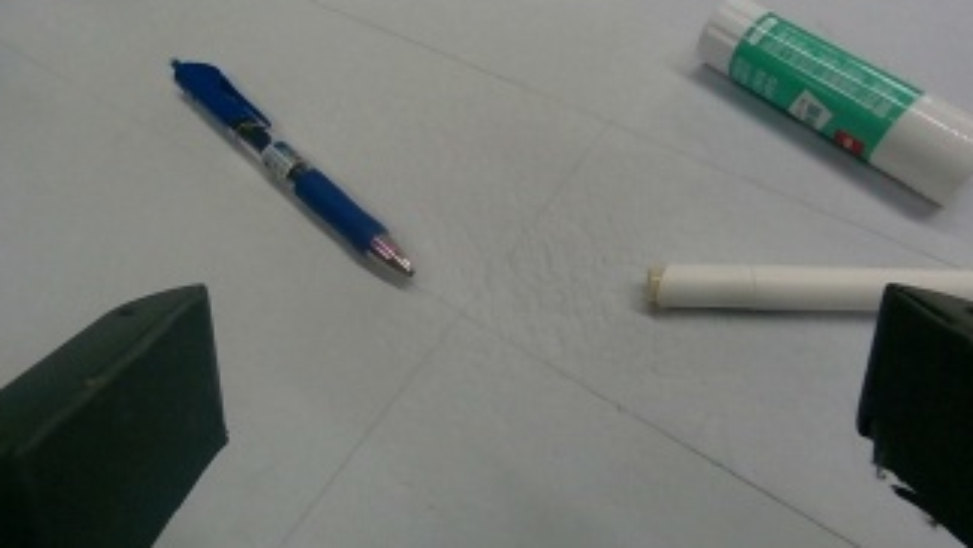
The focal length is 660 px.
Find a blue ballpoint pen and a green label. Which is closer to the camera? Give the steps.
Blue ballpoint pen: at (206, 85), depth ~ 25.7 cm
Green label: at (838, 94), depth ~ 20.8 cm
Compare the depths: 20.8 < 25.7
Answer: green label
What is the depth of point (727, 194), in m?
0.217
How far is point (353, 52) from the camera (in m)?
0.271
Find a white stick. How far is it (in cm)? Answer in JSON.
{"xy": [685, 287], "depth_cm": 19.0}
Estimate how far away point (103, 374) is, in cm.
6.5
